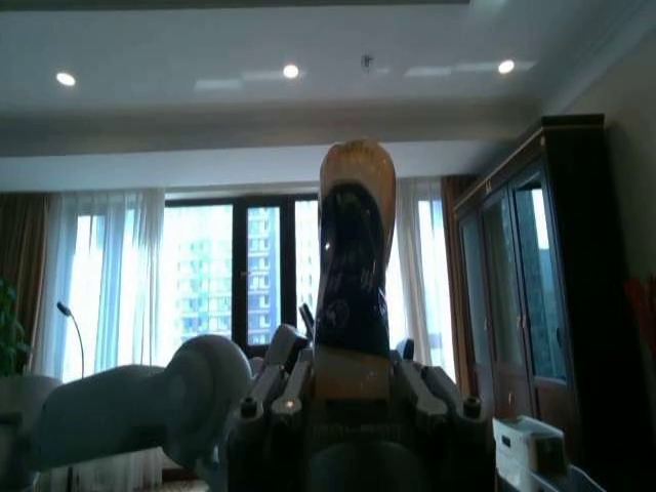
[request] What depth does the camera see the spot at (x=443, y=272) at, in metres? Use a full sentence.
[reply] From the lens, the spot at (x=443, y=272) is about 3.73 m away.
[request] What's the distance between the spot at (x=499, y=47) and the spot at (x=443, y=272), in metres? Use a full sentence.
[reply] The segment joining the spot at (x=499, y=47) and the spot at (x=443, y=272) has a length of 1.88 m.
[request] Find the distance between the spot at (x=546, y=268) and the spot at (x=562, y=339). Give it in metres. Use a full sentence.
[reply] The vector from the spot at (x=546, y=268) to the spot at (x=562, y=339) has a length of 0.38 m.
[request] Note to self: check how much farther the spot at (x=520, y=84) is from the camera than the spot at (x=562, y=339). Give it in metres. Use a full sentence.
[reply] Relative to the spot at (x=562, y=339), the spot at (x=520, y=84) is further back by 0.65 m.
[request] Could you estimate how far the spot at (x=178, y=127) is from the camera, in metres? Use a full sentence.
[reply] In camera coordinates, the spot at (x=178, y=127) has a depth of 2.92 m.
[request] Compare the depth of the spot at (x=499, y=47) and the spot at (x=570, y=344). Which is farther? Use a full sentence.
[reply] In this photo, of the spot at (x=499, y=47) and the spot at (x=570, y=344), the more distant one is the spot at (x=499, y=47).
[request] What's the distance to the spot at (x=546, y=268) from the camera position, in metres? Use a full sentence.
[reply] The spot at (x=546, y=268) appears at a camera distance of 2.24 m.
